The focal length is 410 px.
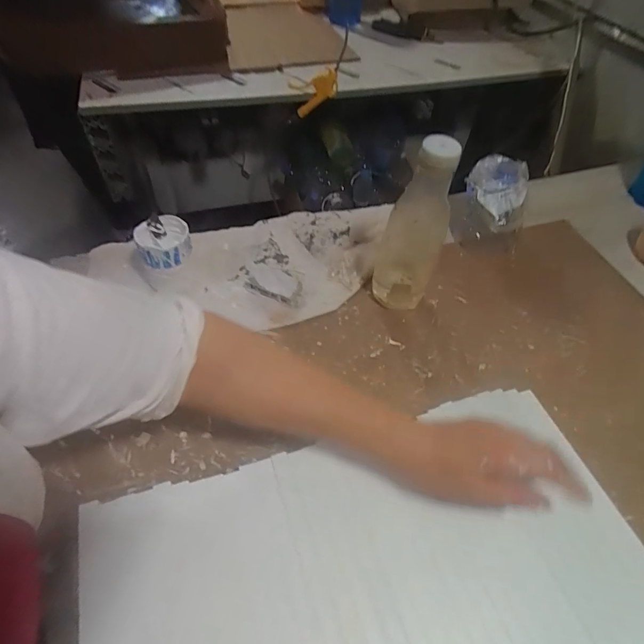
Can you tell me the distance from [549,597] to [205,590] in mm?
279

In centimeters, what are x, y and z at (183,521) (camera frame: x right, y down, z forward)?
(-12.2, 17.6, 36.3)

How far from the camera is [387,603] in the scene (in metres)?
0.34

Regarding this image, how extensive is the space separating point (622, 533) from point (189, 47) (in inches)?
59.30

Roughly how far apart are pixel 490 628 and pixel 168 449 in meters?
0.33

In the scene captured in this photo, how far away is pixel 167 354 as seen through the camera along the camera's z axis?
292 millimetres

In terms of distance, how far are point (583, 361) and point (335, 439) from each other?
0.38m

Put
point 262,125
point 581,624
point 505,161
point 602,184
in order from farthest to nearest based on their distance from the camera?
point 262,125
point 602,184
point 505,161
point 581,624

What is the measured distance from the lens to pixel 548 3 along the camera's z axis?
1260 millimetres

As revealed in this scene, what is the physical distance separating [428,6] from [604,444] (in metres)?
1.50

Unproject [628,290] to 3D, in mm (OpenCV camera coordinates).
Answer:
(459, -48, 617)

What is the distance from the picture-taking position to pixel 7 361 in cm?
20.6

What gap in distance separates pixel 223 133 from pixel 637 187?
1.23 metres

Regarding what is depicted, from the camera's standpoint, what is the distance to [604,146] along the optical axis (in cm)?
110.7

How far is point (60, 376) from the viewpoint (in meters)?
0.23

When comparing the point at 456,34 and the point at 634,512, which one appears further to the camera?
the point at 456,34

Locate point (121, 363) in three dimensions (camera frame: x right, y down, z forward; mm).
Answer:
(-128, 27, 264)

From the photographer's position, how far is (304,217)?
682 millimetres

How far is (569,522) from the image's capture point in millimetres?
344

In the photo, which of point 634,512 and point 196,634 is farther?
point 634,512

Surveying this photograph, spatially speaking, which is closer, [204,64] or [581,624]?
[581,624]

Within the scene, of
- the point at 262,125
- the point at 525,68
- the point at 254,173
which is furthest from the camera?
the point at 254,173

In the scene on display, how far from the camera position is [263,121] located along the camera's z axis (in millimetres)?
1377
